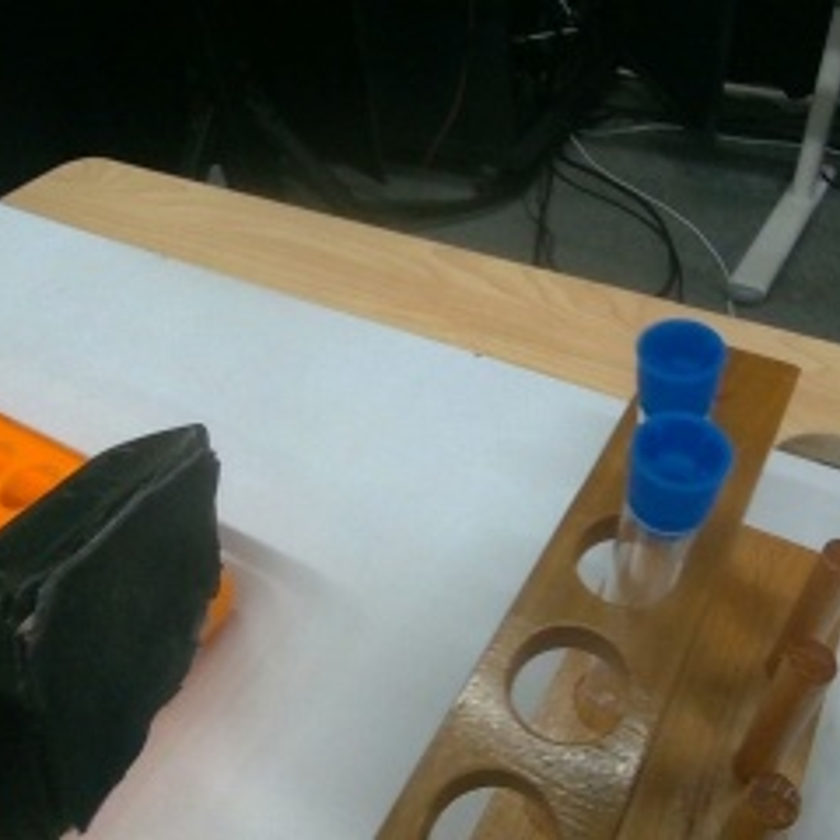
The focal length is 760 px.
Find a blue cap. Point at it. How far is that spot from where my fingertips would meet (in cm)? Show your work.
Where the fingertips would meet: at (538, 463), depth ≈ 11.2 cm
Blue cap: at (684, 446), depth ≈ 12.9 cm
Ahead = object depth − fingertip depth = 12.9 − 11.2 = 1.7 cm
Right of the fingertips ≈ 2.6 cm
Down from the fingertips ≈ -0.2 cm
Distance = √(ahead² + right² + down²) = √(1.7² + 2.6² + (-0.2)²) = 3.1 cm
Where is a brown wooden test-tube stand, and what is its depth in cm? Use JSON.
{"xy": [635, 778], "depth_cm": 12.8}
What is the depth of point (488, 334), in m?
0.381
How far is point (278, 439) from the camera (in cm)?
31.1
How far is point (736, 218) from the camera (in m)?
1.574
